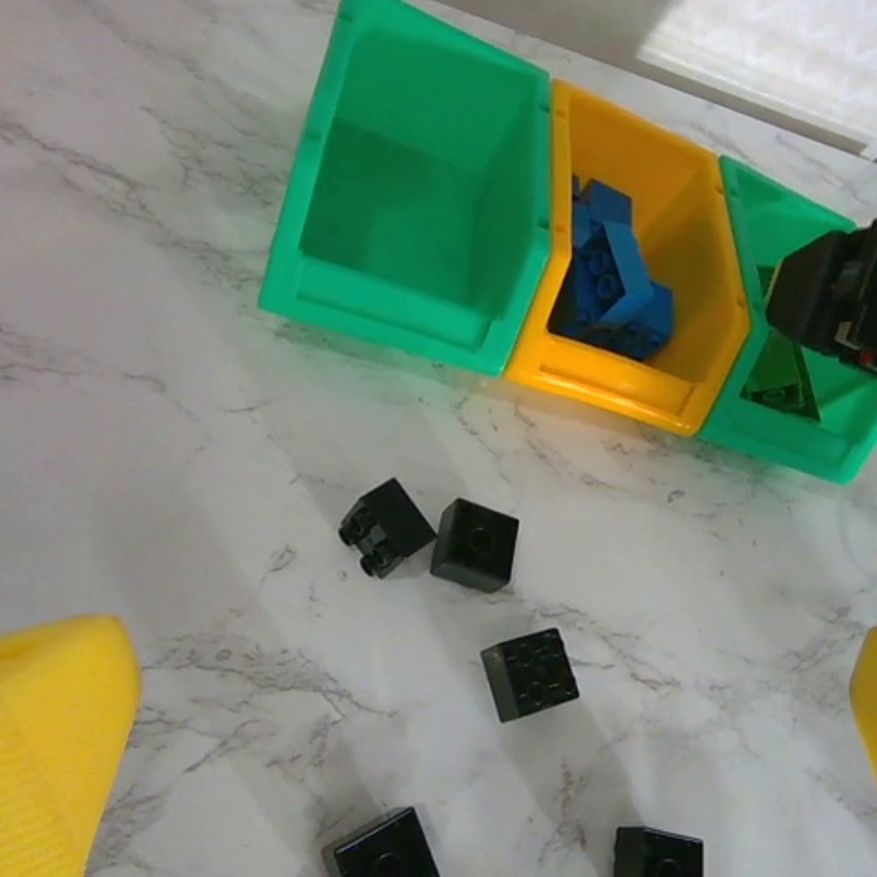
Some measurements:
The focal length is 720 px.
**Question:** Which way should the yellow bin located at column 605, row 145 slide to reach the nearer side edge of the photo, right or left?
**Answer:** right

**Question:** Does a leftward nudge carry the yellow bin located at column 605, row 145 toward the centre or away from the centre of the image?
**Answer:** toward the centre

